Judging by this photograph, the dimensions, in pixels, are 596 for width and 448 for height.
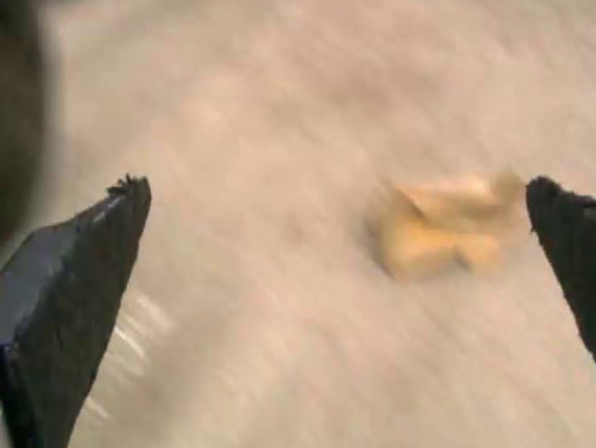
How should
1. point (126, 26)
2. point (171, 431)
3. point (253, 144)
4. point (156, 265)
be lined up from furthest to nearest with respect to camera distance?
point (126, 26)
point (253, 144)
point (156, 265)
point (171, 431)

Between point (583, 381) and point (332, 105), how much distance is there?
397 mm

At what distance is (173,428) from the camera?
1.275 feet

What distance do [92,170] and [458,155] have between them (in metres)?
0.470

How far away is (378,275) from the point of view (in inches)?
19.40

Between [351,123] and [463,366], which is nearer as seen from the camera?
[463,366]

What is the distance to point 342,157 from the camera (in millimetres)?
601

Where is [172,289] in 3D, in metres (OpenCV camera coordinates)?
(-0.125, 0.049, 0.467)

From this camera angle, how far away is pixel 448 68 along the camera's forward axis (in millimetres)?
749

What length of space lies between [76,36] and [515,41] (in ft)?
2.474

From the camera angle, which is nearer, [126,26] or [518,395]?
[518,395]

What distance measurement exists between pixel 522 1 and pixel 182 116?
718 mm

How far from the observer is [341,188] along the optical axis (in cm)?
56.6

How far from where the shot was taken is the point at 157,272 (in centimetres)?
47.8

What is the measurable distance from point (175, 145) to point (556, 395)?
0.471 m

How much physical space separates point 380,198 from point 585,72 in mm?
473

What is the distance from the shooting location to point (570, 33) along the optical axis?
33.41 inches

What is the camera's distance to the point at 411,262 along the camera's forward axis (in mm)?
487

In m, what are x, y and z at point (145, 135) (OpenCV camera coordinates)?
(-0.199, -0.087, 0.601)

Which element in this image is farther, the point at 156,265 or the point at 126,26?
the point at 126,26

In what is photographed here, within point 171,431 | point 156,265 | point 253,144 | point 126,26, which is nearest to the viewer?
point 171,431

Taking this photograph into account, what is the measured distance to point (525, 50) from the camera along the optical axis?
79.9 centimetres

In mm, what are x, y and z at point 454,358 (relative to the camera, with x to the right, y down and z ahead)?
(149, 95, 442)
